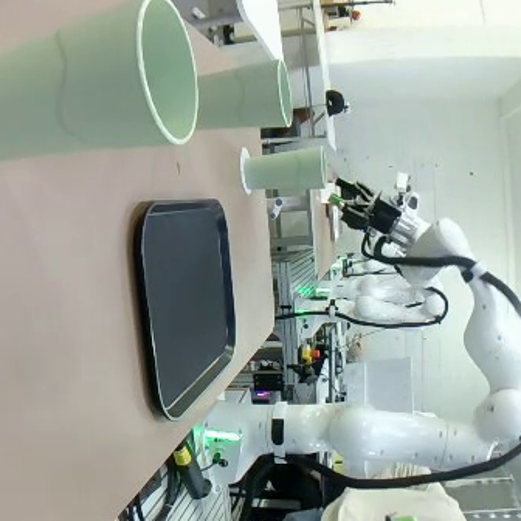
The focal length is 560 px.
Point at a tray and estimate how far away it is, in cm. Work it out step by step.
Position in the image: (186, 306)
Edge pixels: (176, 201), (194, 400)
Size in pixels = √((194 − 176)² + (400 − 201)²) = 200 px
True size ≈ 26.1 cm
Depth = focal length × true size / size in pixels = 560 × 26.1 / 200 = 73.1 cm
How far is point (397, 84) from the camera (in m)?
3.945
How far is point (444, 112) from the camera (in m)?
4.145
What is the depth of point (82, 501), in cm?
48.4
